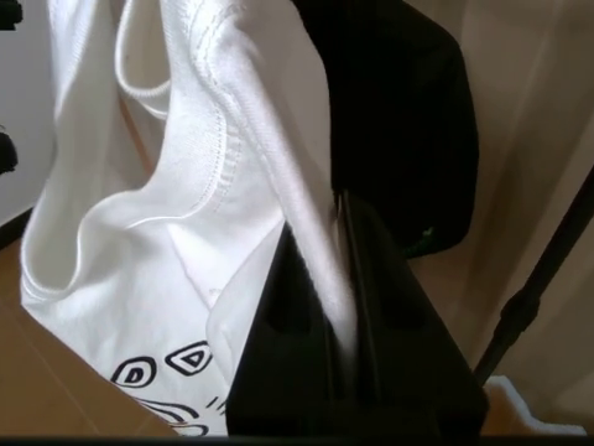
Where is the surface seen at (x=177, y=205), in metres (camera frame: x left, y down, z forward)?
(0.043, -0.007, 0.145)

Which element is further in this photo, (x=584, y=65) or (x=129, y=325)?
(x=584, y=65)

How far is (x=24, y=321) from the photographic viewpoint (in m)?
1.240

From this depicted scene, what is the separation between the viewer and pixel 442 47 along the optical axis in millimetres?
461

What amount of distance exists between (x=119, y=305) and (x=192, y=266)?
0.047 meters

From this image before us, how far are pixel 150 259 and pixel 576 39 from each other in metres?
0.563

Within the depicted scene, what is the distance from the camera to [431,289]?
110.9 centimetres

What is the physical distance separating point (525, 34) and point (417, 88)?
164 millimetres

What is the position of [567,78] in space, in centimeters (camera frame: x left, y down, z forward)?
(-35.8, -19.1, 52.3)

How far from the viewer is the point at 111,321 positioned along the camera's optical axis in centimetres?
17.8

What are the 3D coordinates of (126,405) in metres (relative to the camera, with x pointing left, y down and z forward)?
(0.465, 0.498, 1.090)

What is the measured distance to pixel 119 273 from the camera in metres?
0.172

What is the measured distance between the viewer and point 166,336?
6.98 inches

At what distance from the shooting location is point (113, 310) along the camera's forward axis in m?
0.176

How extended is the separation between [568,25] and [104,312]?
0.577m

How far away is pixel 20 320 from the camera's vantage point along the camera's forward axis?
1.240m

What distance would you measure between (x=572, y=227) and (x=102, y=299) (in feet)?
1.184

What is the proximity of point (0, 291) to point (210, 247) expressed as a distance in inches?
59.26

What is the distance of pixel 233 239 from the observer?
0.143 metres

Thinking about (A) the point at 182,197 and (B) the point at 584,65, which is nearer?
(A) the point at 182,197
